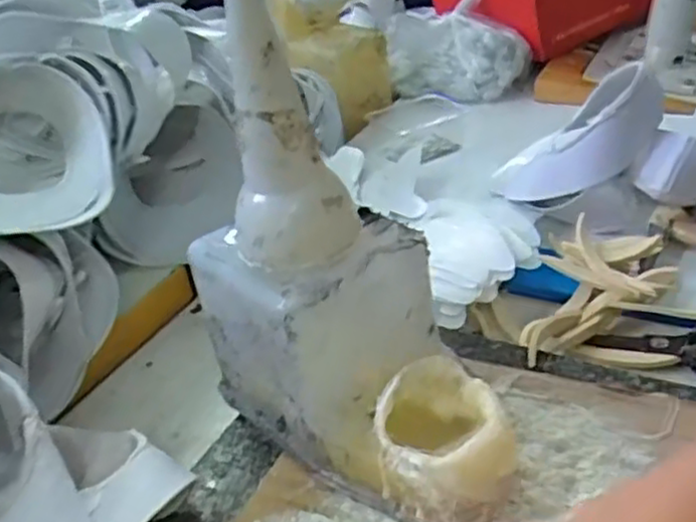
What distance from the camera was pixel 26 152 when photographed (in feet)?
2.006

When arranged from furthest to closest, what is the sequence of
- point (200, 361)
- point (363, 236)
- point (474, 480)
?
point (200, 361) > point (363, 236) > point (474, 480)

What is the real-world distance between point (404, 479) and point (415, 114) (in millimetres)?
548

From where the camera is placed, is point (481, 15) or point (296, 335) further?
point (481, 15)

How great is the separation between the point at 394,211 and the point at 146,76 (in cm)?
24.8

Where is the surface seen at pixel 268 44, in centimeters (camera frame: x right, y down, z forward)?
(-3.9, -10.8, 37.1)

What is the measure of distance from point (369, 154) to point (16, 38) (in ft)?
1.217

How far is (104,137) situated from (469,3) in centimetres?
63.9

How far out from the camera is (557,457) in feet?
1.399

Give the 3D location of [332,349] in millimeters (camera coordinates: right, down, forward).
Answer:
(-8, 48, 403)

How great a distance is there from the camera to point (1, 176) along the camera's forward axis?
55.7 centimetres

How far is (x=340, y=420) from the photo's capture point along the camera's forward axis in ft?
1.329

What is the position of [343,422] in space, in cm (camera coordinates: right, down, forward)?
(-0.2, 8.8, 40.6)

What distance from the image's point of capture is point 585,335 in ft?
1.766

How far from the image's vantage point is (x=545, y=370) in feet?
1.617

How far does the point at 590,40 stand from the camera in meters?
1.023

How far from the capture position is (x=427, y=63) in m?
0.971

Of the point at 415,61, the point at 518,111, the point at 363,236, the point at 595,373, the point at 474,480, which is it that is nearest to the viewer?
the point at 474,480

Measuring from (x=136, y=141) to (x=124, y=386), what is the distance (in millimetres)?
202

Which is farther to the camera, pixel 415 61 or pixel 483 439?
pixel 415 61

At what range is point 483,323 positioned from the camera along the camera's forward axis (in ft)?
1.896

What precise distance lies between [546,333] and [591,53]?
58.7cm

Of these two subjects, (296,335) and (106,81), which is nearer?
(296,335)
